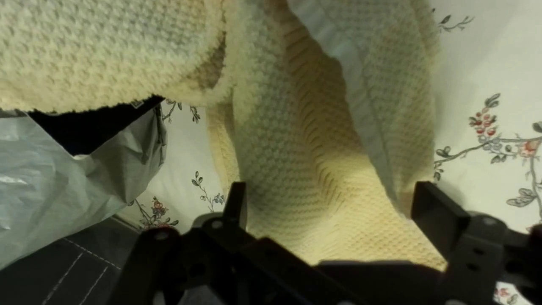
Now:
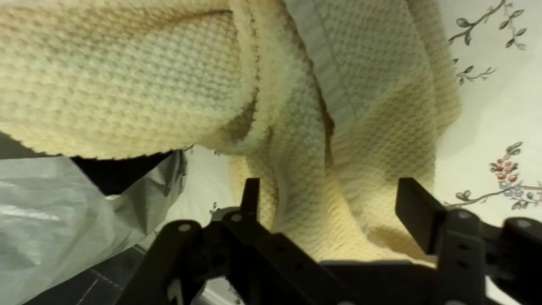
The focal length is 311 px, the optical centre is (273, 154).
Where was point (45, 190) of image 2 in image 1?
[9, 153]
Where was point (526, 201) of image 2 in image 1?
[505, 154]
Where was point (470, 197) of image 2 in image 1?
[450, 153]
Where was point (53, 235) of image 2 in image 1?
[21, 199]
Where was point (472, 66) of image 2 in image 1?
[450, 15]
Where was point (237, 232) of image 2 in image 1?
on the gripper
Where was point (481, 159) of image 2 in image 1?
[460, 113]
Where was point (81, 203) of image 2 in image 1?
[48, 166]
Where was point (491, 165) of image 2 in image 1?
[470, 119]
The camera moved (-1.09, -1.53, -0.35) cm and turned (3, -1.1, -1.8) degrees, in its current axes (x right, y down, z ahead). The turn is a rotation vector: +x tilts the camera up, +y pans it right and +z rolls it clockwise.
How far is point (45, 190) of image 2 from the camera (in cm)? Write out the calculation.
In image 1: (9, 153)
Lens distortion: small
Corrected for the turn = (9, 153) rotated by (-3, 1.1, 1.8) degrees = (19, 161)
Shift in y = 161 - 190 = -29 px
Pixels from centre = 161 - 154 = 7 px
Depth = (focal length · move down - pixels from centre · move ahead) / shift = (311 · (-1.53) - 7 · (-0.35)) / (-29) = (-475.83 - (-2.45)) / (-29) = -473.38 / (-29) = 16.3 cm
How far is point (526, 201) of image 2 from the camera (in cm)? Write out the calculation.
In image 1: (505, 154)
Lens distortion: small
Corrected for the turn = (505, 154) rotated by (-3, 1.1, 1.8) degrees = (515, 178)
Shift in y = 178 - 201 = -23 px
Pixels from centre = 178 - 154 = 24 px
Depth = (focal length · move down - pixels from centre · move ahead) / shift = (311 · (-1.53) - 24 · (-0.35)) / (-23) = (-475.83 - (-8.4)) / (-23) = -467.43 / (-23) = 20.3 cm
